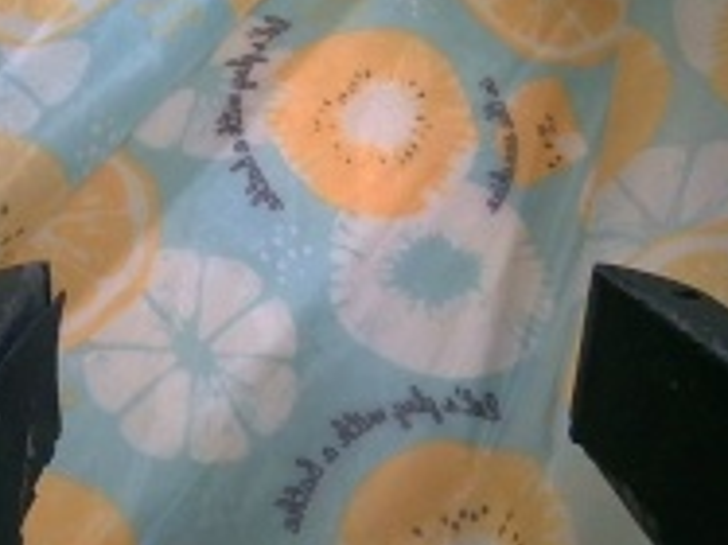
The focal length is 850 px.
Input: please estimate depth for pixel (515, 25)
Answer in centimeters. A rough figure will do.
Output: approx. 21 cm
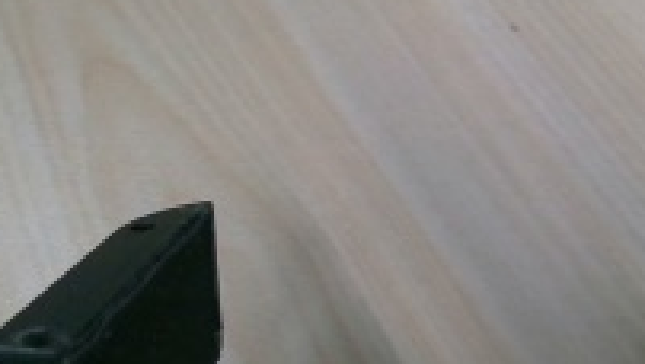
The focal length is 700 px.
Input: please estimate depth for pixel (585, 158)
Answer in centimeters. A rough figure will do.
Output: approx. 13 cm
